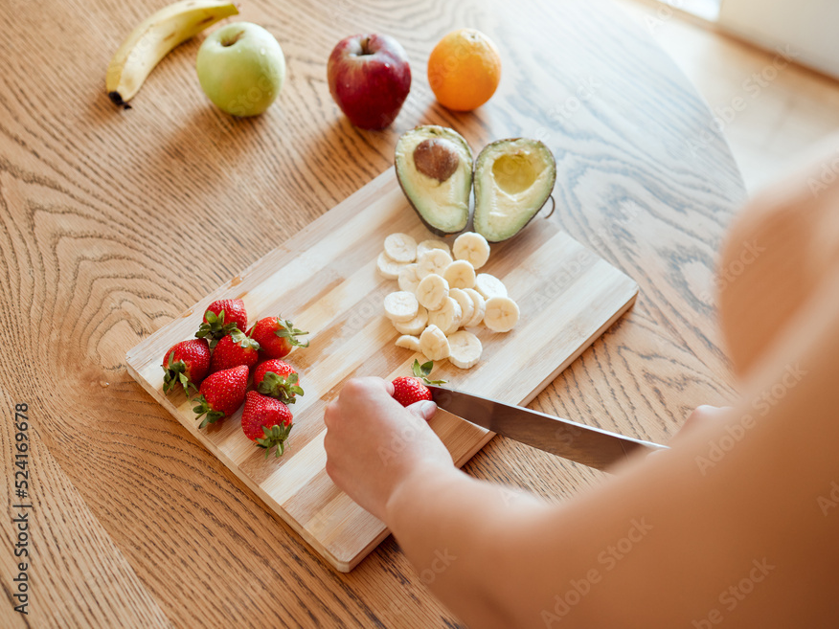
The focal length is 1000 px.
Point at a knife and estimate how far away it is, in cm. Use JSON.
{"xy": [542, 430], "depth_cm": 71.8}
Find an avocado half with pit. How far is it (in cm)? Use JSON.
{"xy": [436, 176], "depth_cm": 82.6}
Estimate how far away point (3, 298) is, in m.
0.783
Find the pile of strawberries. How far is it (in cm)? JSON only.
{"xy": [236, 368], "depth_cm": 73.2}
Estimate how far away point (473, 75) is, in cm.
89.3
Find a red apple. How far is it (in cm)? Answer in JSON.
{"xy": [369, 78], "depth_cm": 87.2}
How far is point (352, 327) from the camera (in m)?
0.786
